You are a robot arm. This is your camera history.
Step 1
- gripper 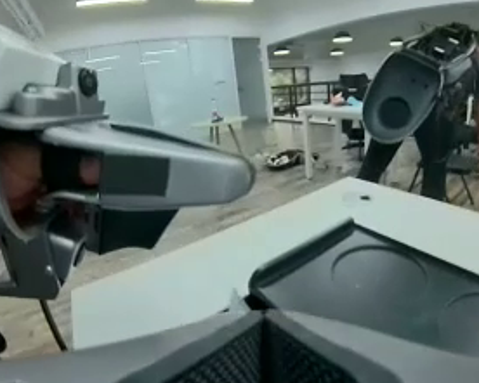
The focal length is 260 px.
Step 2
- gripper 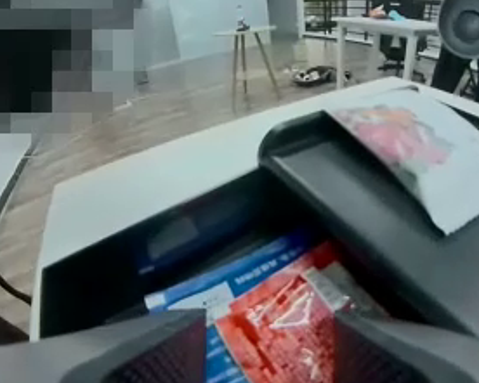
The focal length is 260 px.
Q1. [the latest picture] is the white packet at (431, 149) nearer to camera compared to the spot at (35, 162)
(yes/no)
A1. Yes

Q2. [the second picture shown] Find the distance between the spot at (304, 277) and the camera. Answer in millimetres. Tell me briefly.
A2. About 123 millimeters.

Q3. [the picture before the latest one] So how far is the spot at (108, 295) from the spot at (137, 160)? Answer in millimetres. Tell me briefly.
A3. ~290 millimeters

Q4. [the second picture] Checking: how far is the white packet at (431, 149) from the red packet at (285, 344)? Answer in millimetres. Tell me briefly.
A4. Looks like 106 millimeters.

